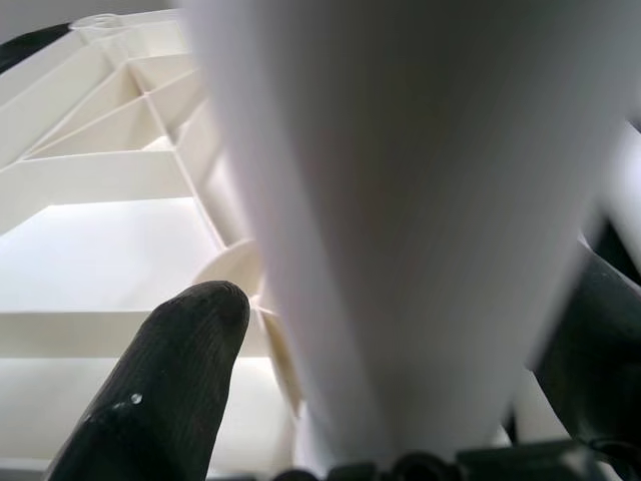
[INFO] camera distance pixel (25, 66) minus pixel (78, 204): 3.2 inches
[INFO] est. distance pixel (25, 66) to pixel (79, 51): 2.1 inches
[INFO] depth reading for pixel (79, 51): 13.8 inches
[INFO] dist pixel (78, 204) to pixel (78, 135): 2.0 inches
